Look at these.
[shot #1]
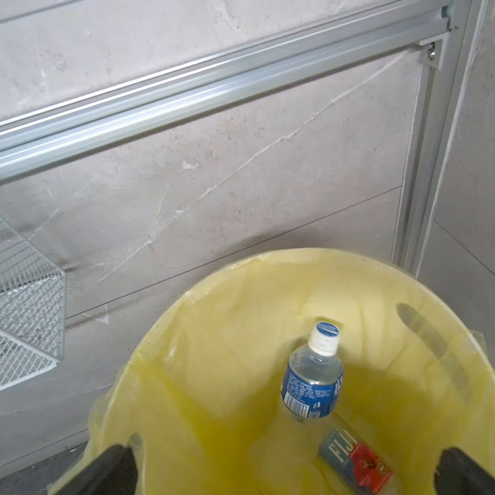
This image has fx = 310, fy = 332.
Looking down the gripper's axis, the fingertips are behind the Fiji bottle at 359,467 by 18.9cm.
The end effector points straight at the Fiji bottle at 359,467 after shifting 9.5cm to the right and 28.2cm down.
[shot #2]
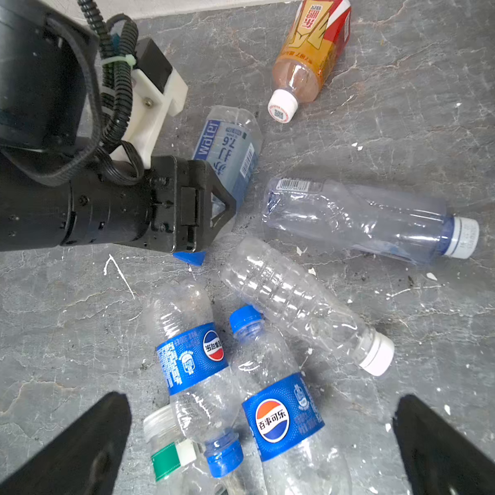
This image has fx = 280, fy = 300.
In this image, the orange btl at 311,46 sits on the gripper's right.
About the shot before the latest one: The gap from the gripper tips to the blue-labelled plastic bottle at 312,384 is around 23.4cm.
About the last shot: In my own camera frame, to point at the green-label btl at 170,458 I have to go down.
